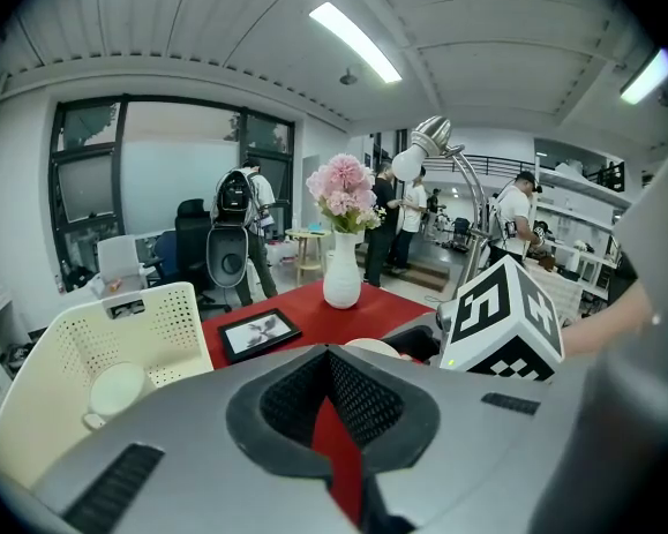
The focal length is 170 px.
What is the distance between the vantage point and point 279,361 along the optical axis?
0.08m

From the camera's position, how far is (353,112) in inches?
101.14

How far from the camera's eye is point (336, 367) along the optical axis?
8.8 cm

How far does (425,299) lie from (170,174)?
376.2cm

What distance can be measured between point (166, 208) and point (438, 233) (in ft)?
20.67

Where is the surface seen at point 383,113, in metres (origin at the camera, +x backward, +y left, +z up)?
(-2.511, -0.945, 2.792)

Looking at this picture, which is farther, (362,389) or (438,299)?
(438,299)

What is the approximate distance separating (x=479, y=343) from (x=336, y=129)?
3880mm

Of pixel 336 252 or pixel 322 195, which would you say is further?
pixel 336 252

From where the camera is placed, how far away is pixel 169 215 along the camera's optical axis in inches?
64.62

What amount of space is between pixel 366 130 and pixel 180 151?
316.6cm

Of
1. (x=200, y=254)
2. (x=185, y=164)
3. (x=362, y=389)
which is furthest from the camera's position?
(x=185, y=164)

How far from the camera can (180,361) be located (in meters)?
0.23

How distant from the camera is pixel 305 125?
2.35 metres

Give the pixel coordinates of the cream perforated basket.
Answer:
(151,318)

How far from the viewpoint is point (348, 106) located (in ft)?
7.84

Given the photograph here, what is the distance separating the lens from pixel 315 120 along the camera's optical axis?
97.24 inches

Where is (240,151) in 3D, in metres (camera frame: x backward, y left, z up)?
(-2.057, 1.350, 1.686)
